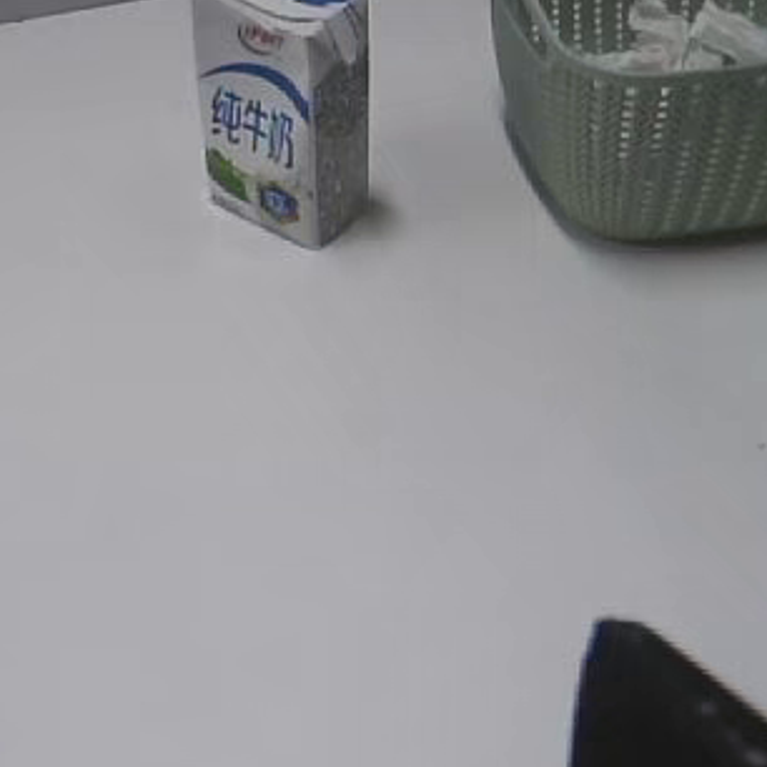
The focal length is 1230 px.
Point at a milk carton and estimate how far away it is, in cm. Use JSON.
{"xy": [279, 31], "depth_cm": 45.7}
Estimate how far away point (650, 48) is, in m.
0.607
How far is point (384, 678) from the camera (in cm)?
38.3
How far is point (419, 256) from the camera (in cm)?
52.3
